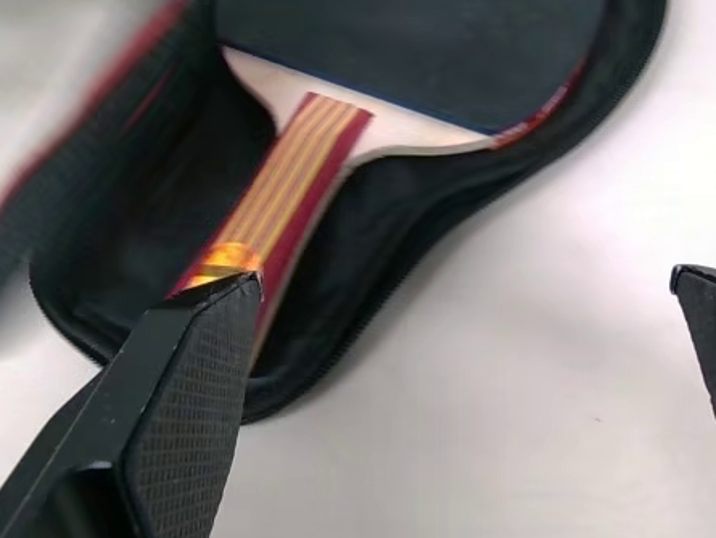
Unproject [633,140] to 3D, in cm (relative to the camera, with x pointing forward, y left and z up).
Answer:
(22.2, -9.9, 4.6)

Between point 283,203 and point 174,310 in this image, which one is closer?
point 174,310

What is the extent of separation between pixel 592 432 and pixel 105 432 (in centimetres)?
15.4

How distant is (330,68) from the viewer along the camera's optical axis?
226 millimetres

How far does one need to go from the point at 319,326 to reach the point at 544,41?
12.9cm

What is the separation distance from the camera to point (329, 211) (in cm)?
21.3

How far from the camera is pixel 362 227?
20.9 cm

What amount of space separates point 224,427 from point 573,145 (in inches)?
6.85

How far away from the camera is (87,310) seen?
21.2 cm

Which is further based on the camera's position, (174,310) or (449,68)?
(449,68)

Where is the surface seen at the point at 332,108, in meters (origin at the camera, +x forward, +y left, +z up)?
(0.216, 0.009, 0.055)

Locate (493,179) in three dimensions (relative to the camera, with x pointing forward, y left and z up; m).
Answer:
(0.215, -0.046, 0.031)

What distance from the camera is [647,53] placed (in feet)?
0.748

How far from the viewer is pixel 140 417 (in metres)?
0.065

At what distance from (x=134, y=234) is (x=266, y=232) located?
0.184 feet

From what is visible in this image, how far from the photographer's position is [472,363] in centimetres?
20.0

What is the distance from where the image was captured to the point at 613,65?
226 mm

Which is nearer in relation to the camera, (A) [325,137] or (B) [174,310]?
(B) [174,310]

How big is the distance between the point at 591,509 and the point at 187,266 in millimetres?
145

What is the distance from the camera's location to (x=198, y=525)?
7.8 cm
